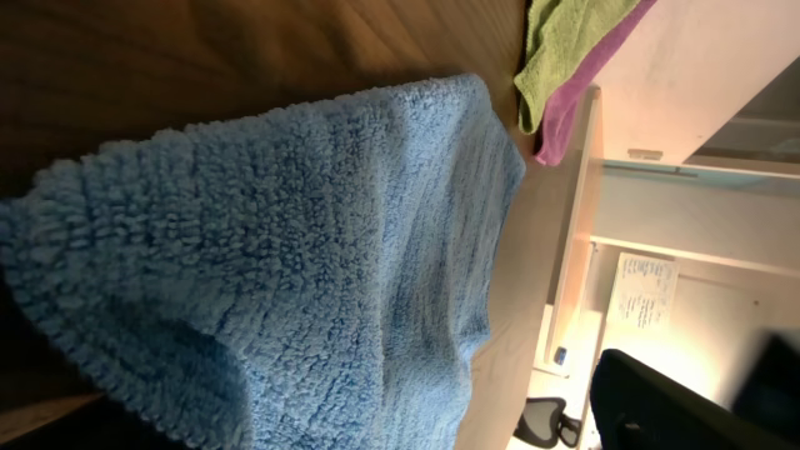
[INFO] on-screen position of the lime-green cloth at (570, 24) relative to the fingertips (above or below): above
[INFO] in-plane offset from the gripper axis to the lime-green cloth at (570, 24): 15.1 centimetres to the right, 7.5 centimetres up
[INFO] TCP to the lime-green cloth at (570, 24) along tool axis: 33.4 centimetres
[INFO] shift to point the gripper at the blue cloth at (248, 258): 3.1 centimetres to the left, 2.9 centimetres up
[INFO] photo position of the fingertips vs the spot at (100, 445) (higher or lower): higher
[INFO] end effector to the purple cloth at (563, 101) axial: 39.3 centimetres
